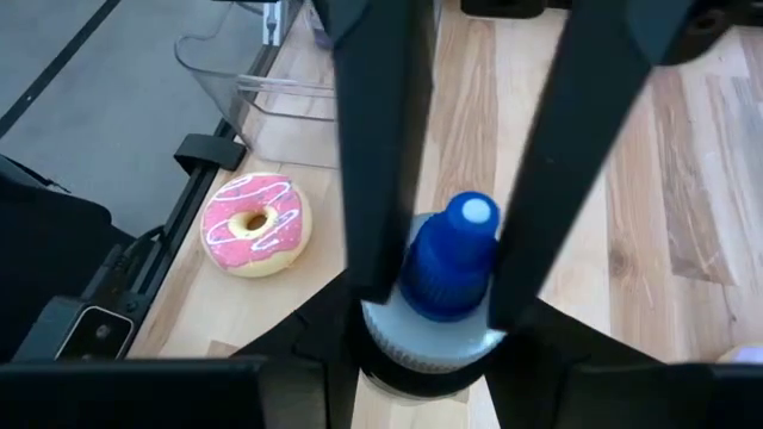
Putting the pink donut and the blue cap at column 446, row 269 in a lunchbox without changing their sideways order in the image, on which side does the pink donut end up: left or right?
left
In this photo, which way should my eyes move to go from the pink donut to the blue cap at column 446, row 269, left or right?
right
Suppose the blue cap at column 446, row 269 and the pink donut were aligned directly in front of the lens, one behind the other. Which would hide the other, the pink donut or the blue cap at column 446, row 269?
the blue cap
